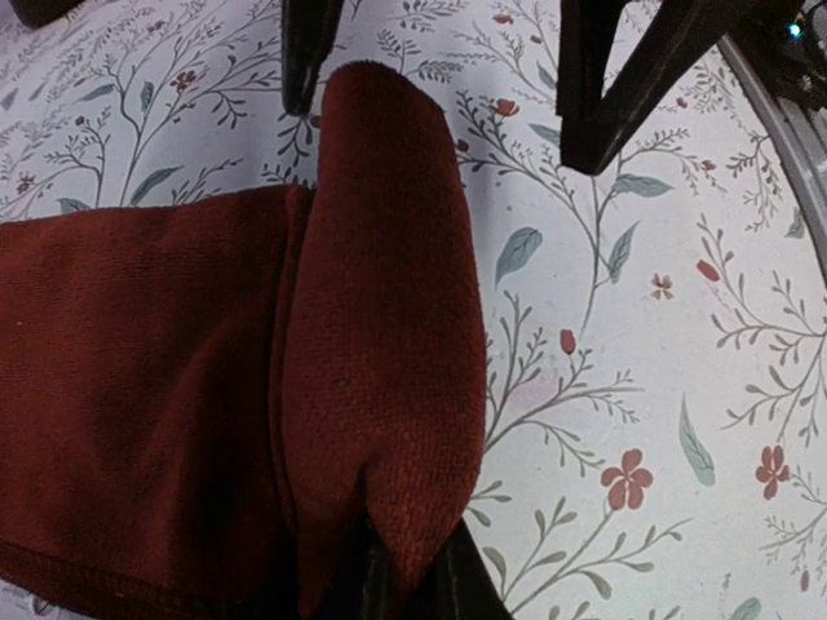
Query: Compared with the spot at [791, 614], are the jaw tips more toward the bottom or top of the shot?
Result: top
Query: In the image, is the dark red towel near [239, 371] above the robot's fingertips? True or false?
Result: true
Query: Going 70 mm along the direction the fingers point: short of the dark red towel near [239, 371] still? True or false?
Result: false
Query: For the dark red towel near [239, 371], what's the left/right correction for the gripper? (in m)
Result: left: 0.046
